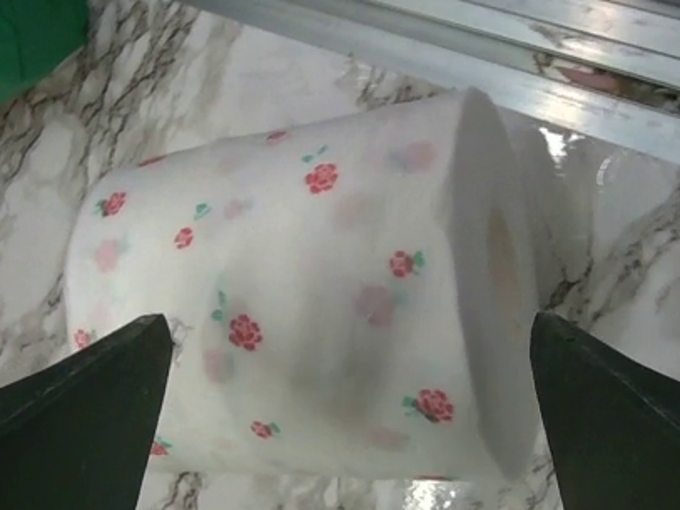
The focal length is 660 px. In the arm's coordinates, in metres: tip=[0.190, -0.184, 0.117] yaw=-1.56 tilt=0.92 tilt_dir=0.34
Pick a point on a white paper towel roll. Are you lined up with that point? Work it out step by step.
White paper towel roll: at (338, 266)
Spot straight below the gripper: (348, 332)
Gap right in the image ≈ -0.003 m
Gap up in the image ≈ 0.015 m
Image right, in the arm's axes = (cos(yaw), sin(yaw)) = (cos(-1.56), sin(-1.56)) = (0.011, -1.000)
Image up, in the arm's axes = (-sin(yaw), cos(yaw)) = (1.000, 0.011)
Move = gap right * image right + gap up * image up = -0.003 * (0.011, -1.000) + 0.015 * (1.000, 0.011) = (0.015, 0.003) m
New position = tip + move = (0.190, -0.184) + (0.015, 0.003) = (0.205, -0.181) m
Distance to move = sqrt(0.015^2 + 0.003^2) = 0.015 m
Lined up (within 0.02 m)? 0.015 < 0.02, so yes
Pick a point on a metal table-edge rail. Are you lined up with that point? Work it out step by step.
Metal table-edge rail: at (441, 17)
Spot straight below the gripper: (348, 332)
Gap right in the image ≈ -0.014 m (measured parallel to the ground, though from here the point appears right of the landing spot)
Gap up in the image ≈ 0.109 m
Image right, in the arm's axes = (cos(yaw), sin(yaw)) = (cos(-1.56), sin(-1.56)) = (0.011, -1.000)
Image up, in the arm's axes = (-sin(yaw), cos(yaw)) = (1.000, 0.011)
Move = gap right * image right + gap up * image up = -0.014 * (0.011, -1.000) + 0.109 * (1.000, 0.011) = (0.109, 0.015) m
New position = tip + move = (0.190, -0.184) + (0.109, 0.015) = (0.299, -0.169) m
Distance to move = sqrt(0.109^2 + 0.015^2) = 0.110 m
Lined up (within 0.02 m)? 0.110 >= 0.02, so no
